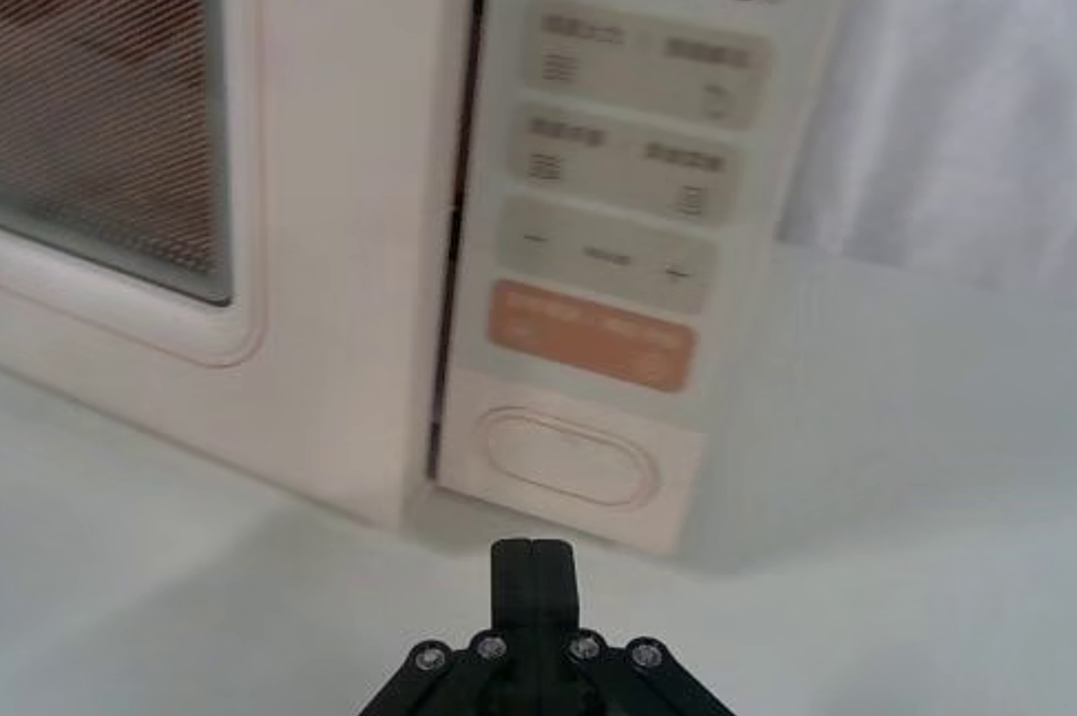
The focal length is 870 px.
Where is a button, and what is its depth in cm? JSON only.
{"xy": [545, 323], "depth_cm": 24.9}
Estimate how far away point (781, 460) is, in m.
0.345
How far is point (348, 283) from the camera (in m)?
0.257
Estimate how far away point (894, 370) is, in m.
0.411
